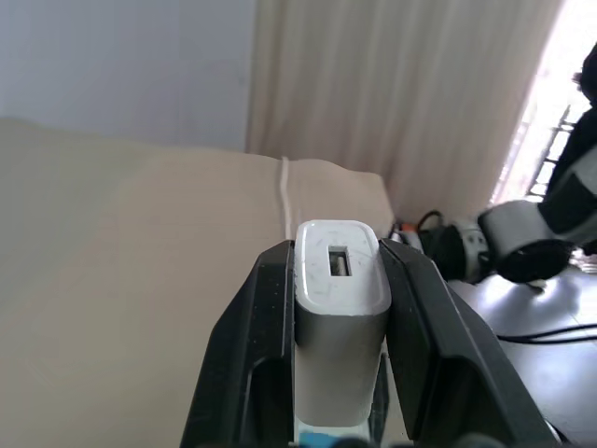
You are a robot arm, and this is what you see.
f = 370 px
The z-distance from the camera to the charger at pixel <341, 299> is 0.08m.
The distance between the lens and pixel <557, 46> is 1.29m.
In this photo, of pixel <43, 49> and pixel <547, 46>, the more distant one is pixel <547, 46>.
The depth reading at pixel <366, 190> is 0.66m.
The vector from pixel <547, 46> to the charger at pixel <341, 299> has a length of 1.58m.
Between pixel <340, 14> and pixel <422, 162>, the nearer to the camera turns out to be pixel <340, 14>.
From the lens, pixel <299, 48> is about 1.33m away.
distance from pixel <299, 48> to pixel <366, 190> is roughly 0.89m
